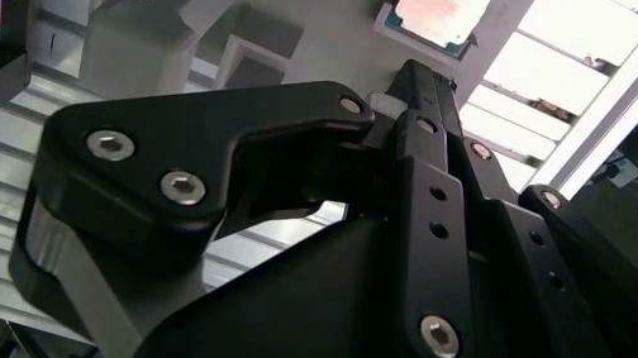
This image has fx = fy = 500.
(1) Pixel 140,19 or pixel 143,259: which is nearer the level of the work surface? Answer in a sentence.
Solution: It's pixel 140,19.
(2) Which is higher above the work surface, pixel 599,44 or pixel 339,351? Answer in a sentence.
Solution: Pixel 339,351 is higher.
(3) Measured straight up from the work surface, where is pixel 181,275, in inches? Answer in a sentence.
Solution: It's 8.8 inches up.
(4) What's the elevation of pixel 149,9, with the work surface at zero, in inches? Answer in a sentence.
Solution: Its height is 4.9 inches.
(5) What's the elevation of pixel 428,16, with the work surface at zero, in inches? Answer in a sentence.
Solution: Its height is 0.7 inches.
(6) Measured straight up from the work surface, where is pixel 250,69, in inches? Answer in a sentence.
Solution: It's 1.0 inches up.
